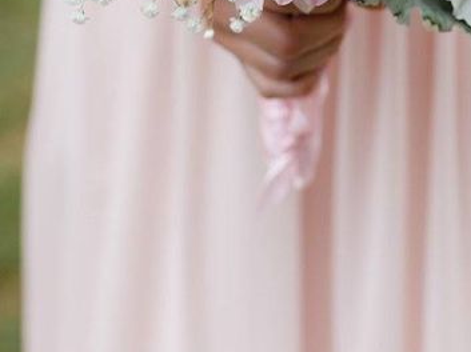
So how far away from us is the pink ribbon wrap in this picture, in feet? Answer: 4.5 ft
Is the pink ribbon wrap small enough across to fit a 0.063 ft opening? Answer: No
